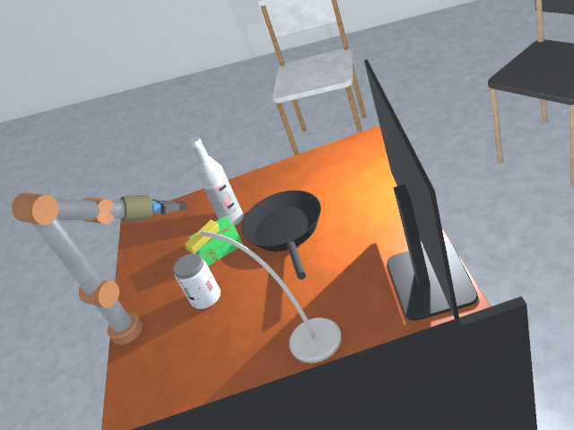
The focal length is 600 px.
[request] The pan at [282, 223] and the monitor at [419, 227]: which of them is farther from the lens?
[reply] the pan
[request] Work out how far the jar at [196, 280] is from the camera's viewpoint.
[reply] 1.54 m
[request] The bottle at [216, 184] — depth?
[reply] 1.75 m
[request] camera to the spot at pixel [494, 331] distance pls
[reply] 1.13 m
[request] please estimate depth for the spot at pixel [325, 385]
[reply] 1.14 m
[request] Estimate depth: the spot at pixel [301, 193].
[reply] 1.80 m
